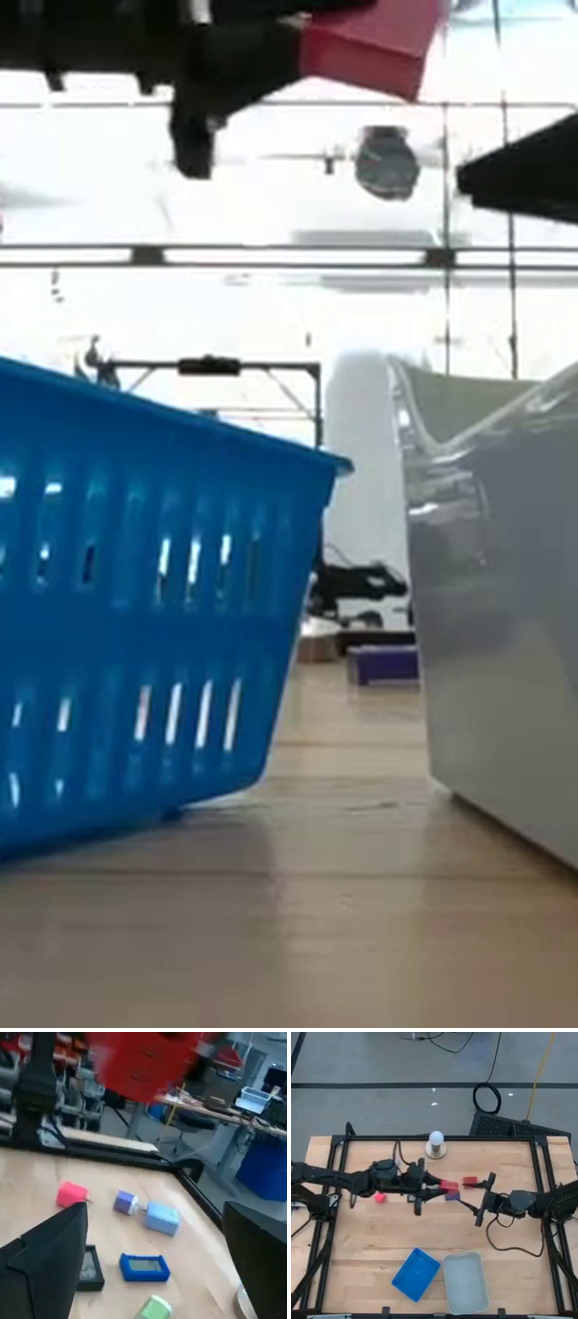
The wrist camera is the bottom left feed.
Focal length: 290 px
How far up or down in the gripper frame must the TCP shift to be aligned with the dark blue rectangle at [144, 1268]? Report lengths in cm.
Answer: down by 20.5cm
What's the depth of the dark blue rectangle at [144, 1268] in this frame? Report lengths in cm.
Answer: 37.6cm
